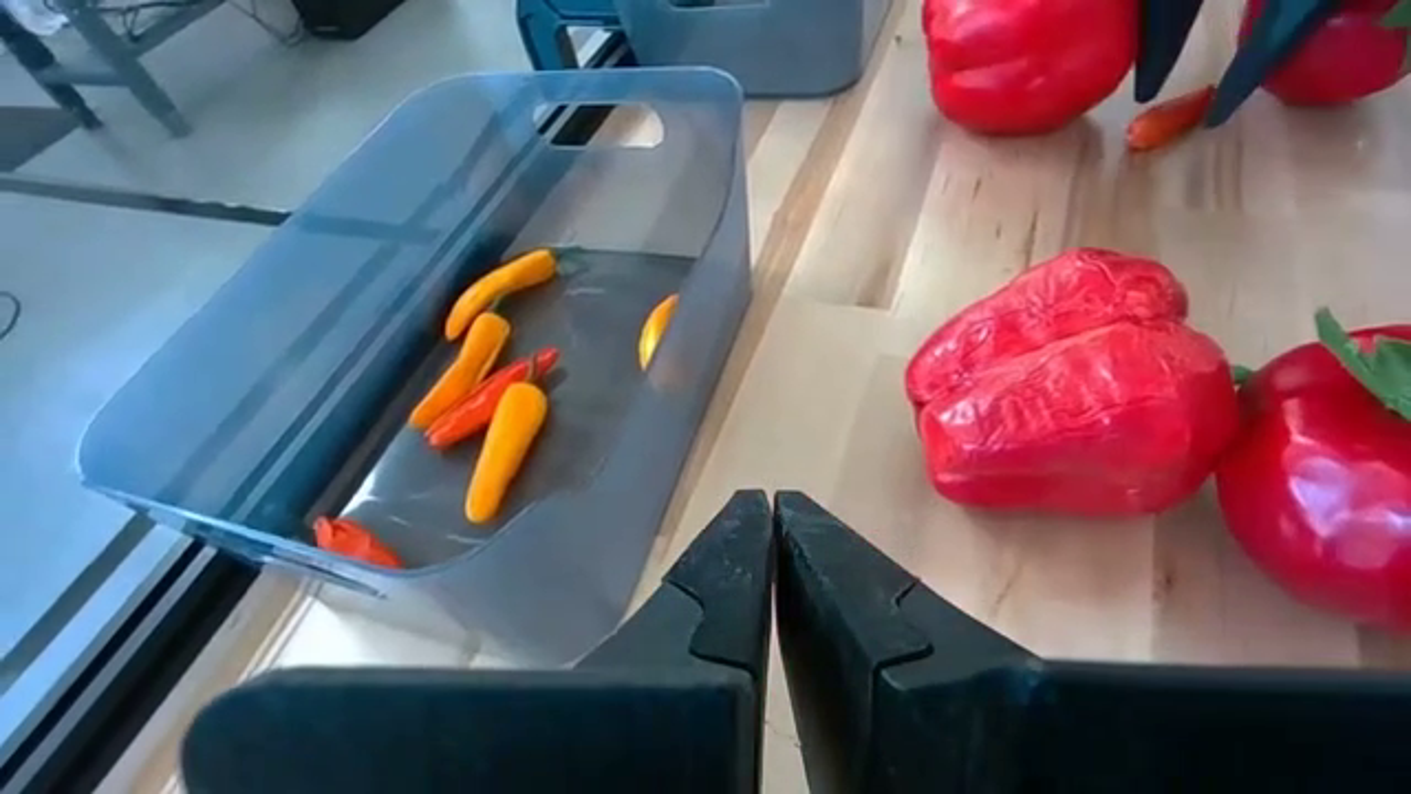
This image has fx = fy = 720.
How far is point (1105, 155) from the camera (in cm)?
30.1
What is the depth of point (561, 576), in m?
0.17
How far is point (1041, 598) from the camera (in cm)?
19.3
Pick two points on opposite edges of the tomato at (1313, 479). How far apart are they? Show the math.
Real size ~ 6.0 cm
Edge pixels: (1313, 342), (1313, 605)
Apparent size = 605 - 342 = 263 px
